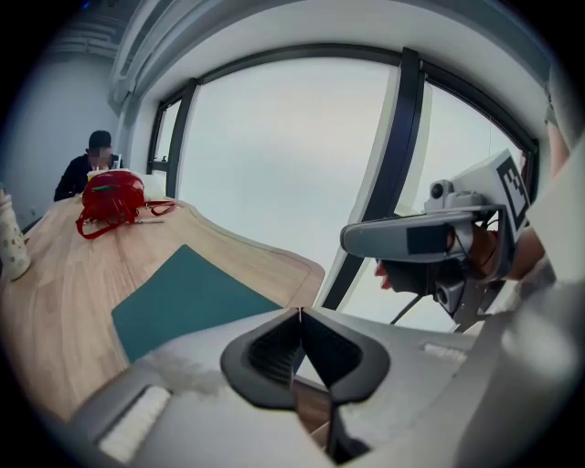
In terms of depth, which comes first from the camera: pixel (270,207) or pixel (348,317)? Pixel (348,317).
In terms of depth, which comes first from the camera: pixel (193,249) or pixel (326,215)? Pixel (193,249).
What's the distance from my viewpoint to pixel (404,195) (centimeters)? About 49 cm.
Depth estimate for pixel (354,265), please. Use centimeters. About 57 cm.
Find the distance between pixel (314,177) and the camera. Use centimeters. About 62 cm.
